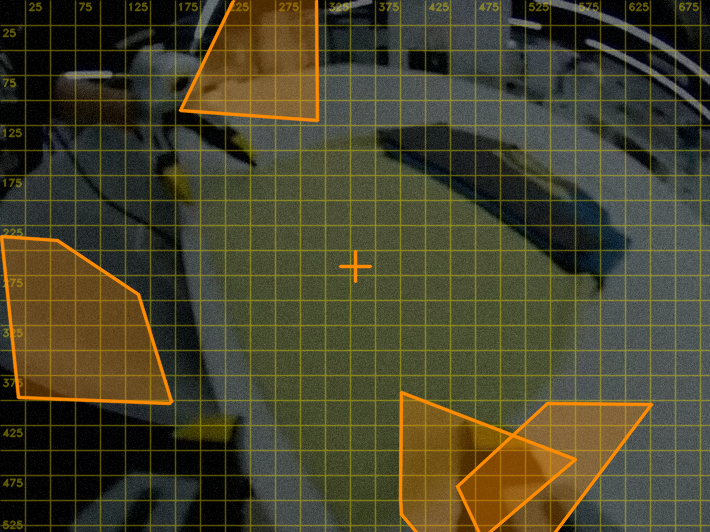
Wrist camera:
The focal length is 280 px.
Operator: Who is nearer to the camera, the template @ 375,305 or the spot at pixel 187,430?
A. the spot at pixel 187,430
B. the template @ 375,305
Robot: A.
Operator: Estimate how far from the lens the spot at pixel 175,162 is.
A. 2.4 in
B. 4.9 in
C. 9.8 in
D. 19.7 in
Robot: C.
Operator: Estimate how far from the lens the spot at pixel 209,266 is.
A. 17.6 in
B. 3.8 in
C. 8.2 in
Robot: C.
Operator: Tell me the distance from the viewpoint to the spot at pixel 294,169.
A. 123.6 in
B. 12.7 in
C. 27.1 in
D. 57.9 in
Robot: B.
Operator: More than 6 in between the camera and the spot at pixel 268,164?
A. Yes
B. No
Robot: A.
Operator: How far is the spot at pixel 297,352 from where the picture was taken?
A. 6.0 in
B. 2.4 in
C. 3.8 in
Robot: A.
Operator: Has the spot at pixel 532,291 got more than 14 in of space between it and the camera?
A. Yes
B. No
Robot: B.
